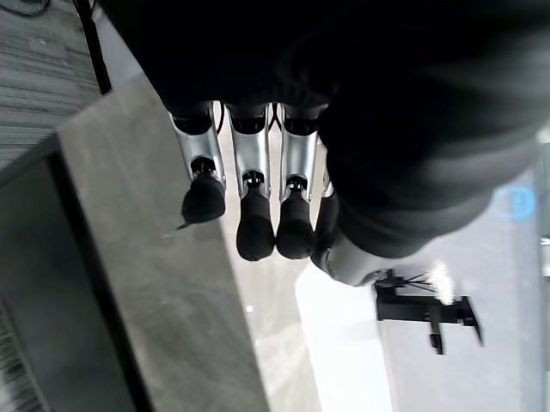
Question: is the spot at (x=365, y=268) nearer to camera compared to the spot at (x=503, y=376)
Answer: Yes

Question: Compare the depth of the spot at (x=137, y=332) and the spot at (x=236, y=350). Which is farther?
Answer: It's the spot at (x=137, y=332).

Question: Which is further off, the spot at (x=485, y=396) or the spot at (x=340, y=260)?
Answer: Farther: the spot at (x=485, y=396)

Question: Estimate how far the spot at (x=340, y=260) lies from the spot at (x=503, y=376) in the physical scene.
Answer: I get 72 cm.

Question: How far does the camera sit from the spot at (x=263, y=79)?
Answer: That's 7 cm.

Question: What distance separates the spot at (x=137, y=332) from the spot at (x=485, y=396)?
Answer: Approximately 73 cm.

